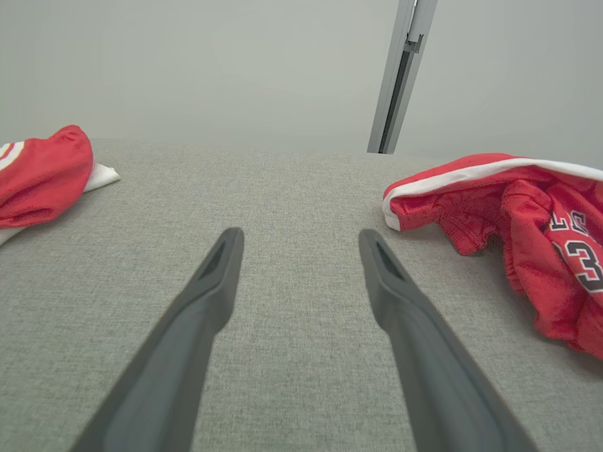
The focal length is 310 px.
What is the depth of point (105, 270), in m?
0.21
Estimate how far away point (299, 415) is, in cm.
14.9
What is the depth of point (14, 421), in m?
0.14
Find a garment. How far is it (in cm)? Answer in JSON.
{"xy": [584, 223], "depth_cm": 18.8}
